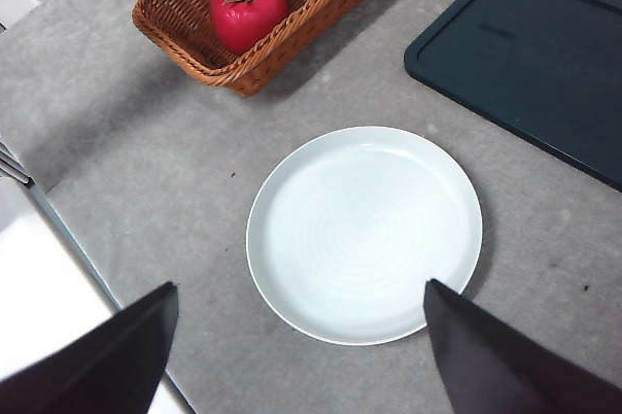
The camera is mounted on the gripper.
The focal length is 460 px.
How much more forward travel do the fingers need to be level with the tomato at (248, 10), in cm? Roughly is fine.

Around 40 cm

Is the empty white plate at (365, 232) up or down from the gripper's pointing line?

Down

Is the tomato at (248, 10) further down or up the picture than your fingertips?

Up

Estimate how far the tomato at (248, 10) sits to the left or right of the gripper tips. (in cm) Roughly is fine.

Left: 5 cm

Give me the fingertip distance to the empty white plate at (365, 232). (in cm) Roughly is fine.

Around 26 cm

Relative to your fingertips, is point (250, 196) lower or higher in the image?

Higher

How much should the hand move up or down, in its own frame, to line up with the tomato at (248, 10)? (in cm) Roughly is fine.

Up: 7 cm

